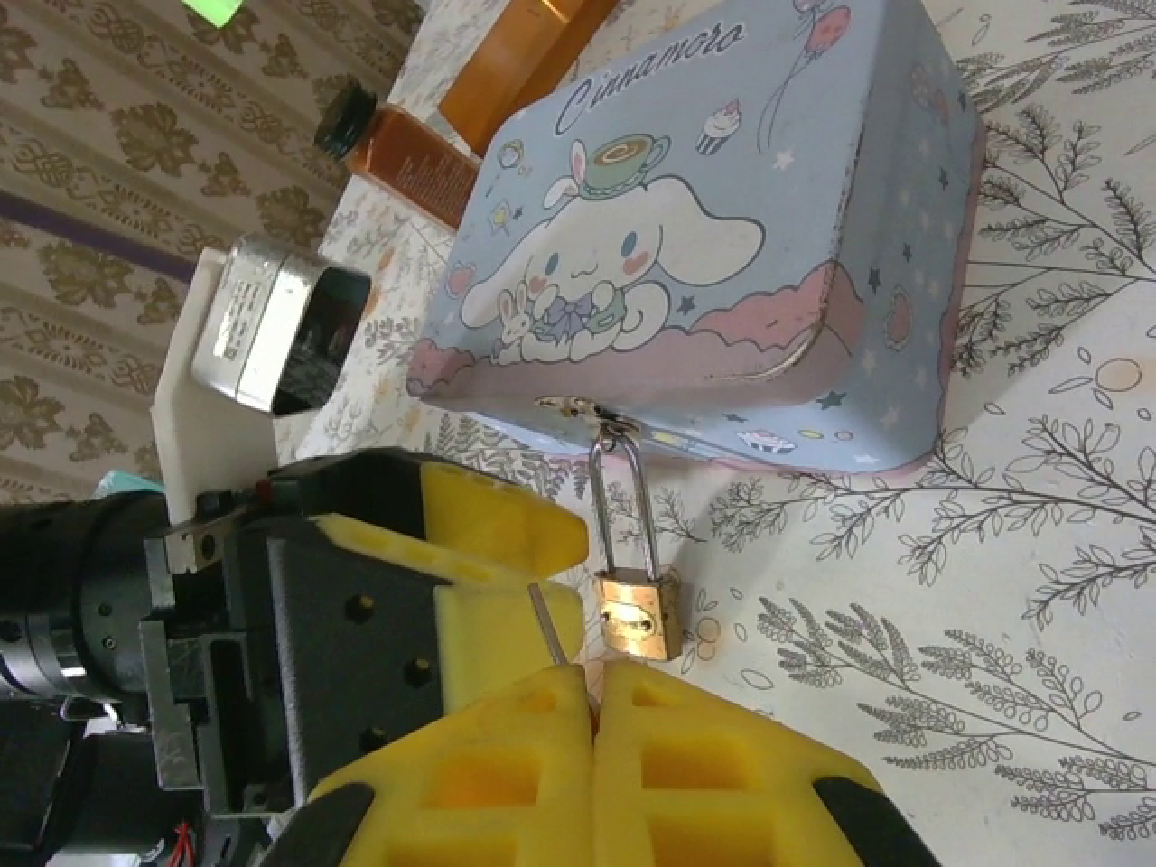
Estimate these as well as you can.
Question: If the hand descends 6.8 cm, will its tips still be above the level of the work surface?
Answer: Yes

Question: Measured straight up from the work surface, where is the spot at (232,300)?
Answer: Roughly 15.5 cm

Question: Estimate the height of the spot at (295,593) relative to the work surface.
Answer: Roughly 13.2 cm

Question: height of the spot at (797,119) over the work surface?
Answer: Roughly 7.5 cm

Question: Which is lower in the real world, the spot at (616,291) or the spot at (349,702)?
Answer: The spot at (616,291)

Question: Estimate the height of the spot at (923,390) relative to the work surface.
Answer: Roughly 1.6 cm

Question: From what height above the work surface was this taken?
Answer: Roughly 19.2 cm

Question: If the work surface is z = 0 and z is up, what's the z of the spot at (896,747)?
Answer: Roughly 0.0 cm

